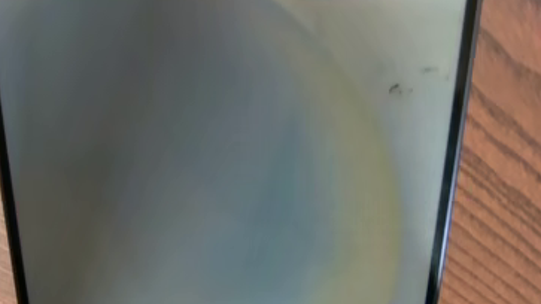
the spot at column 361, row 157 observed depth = 7.8 cm.
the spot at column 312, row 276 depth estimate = 8.2 cm.
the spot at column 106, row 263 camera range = 7.9 cm.
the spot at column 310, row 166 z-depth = 7.7 cm.
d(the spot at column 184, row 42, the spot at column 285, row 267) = 4.0 cm.
